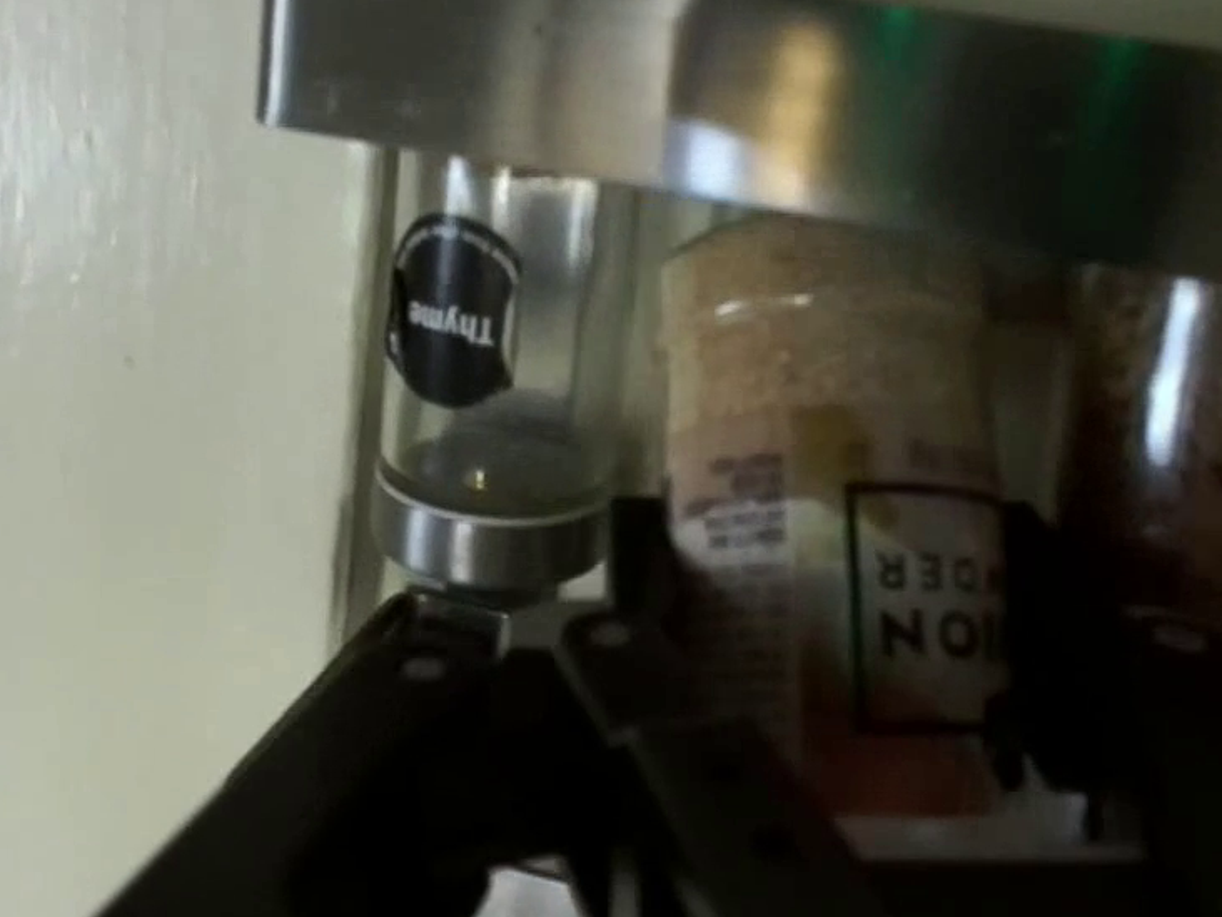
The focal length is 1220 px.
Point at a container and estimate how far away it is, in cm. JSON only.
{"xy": [828, 461], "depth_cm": 14.2}
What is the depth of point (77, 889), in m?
0.291
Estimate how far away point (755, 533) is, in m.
0.142
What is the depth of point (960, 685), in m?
0.137
